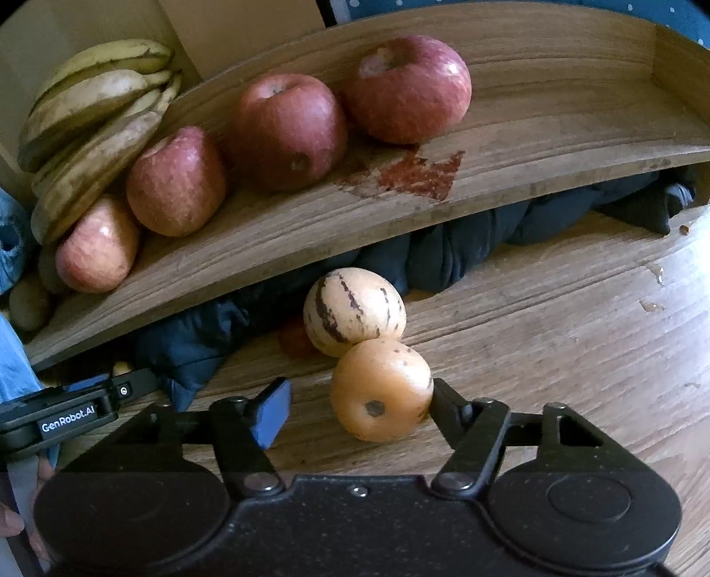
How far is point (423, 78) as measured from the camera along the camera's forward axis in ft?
0.412

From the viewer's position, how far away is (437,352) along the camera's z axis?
17.6 centimetres

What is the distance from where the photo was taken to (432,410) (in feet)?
0.392

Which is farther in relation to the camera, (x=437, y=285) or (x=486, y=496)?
(x=437, y=285)

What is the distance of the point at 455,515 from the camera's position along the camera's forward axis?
0.153 ft

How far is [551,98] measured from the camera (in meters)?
0.164

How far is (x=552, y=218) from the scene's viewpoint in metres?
0.175

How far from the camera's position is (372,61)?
13.9 cm

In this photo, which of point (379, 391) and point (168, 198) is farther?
point (168, 198)

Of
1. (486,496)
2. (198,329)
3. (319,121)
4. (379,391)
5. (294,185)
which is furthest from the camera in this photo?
(198,329)

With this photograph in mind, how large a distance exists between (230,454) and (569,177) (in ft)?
0.591

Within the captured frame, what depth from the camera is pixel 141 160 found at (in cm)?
14.3

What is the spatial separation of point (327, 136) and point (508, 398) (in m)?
0.157

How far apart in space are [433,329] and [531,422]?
0.103 m

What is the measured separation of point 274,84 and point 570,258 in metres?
0.201

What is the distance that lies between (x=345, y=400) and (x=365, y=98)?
0.138 meters

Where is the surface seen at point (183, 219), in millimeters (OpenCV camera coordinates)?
(-96, -47, 160)

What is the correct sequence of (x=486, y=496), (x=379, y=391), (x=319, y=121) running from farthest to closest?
(x=319, y=121), (x=379, y=391), (x=486, y=496)

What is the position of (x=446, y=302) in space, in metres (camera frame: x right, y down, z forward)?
(0.051, -0.002, 0.190)

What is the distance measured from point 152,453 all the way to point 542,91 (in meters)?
0.276

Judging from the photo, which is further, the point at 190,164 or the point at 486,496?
the point at 190,164

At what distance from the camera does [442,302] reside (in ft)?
0.628

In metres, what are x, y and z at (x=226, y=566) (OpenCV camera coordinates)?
(-0.019, 0.037, 0.034)
